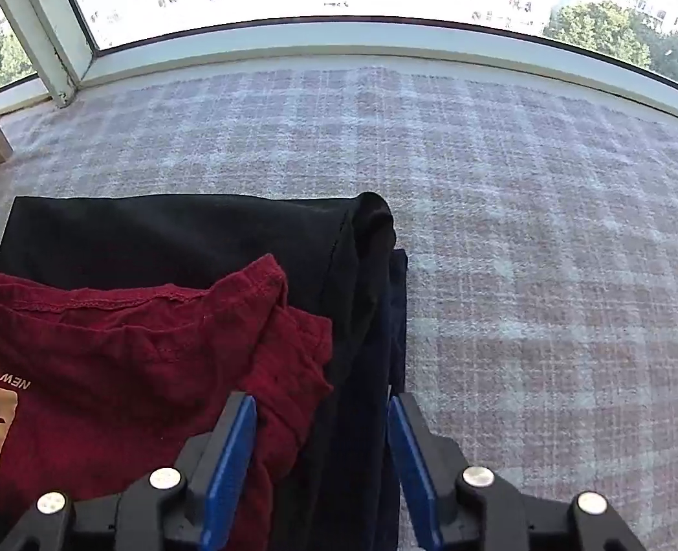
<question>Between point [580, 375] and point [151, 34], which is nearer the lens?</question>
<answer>point [580, 375]</answer>
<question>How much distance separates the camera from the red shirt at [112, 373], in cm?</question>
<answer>approx. 13.6 centimetres</answer>
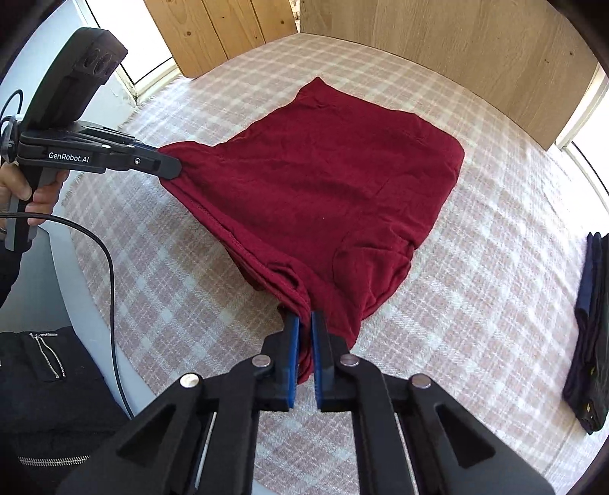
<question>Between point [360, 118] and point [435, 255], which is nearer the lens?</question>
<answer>point [435, 255]</answer>
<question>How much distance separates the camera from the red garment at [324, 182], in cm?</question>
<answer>approx. 20.1 centimetres</answer>
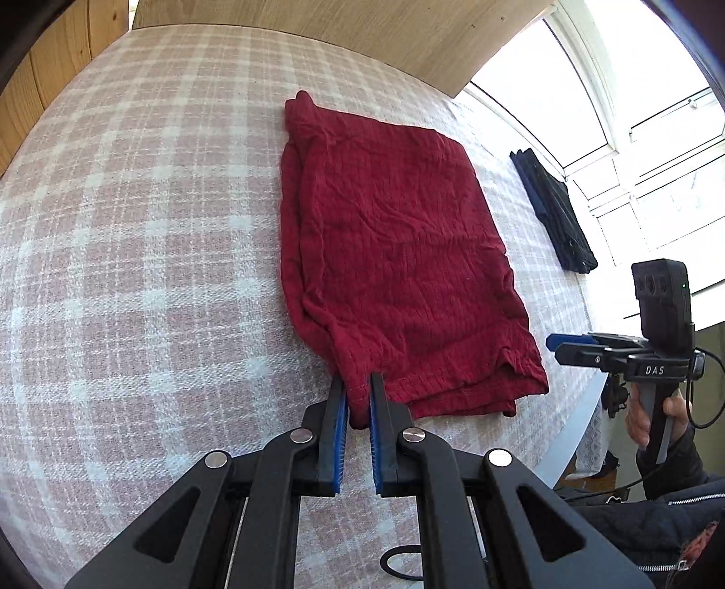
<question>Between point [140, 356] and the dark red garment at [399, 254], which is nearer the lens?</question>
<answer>point [140, 356]</answer>
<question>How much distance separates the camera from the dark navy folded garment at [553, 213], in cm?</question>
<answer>approx. 40.2 centimetres</answer>
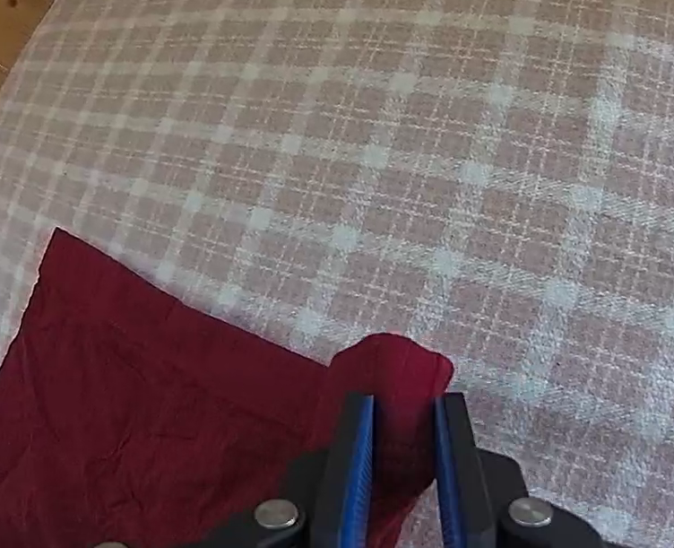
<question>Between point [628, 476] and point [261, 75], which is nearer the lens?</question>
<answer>point [628, 476]</answer>
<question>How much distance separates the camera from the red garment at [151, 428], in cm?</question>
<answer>approx. 26.0 centimetres</answer>
